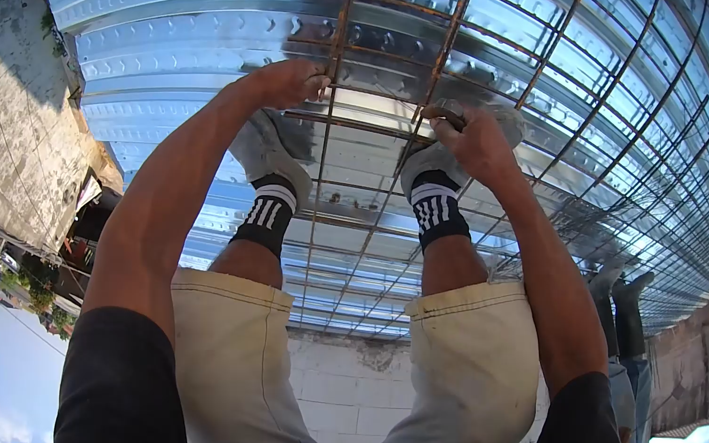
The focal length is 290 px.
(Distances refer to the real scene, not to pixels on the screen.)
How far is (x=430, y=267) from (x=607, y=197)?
33.26 inches

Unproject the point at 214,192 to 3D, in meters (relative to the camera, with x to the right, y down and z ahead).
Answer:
(-0.365, -0.079, 0.696)

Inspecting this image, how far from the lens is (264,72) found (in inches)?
12.26

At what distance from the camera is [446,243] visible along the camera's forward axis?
0.411m

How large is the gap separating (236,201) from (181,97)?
0.320 metres

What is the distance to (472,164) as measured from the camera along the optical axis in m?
0.301

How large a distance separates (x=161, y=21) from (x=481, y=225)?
88.2cm

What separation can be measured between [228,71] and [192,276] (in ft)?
1.250

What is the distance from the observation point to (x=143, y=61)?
0.391 meters

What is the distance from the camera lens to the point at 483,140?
0.289 m

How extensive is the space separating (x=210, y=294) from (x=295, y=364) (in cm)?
163.1

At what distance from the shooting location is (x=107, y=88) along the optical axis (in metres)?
0.405

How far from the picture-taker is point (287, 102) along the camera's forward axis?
0.349 meters

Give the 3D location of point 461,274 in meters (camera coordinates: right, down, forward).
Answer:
(0.142, 0.069, 0.361)

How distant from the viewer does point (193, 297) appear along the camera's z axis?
0.835 ft

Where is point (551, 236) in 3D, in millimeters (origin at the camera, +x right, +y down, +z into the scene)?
(209, 12, 254)

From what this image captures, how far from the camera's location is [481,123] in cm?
29.3
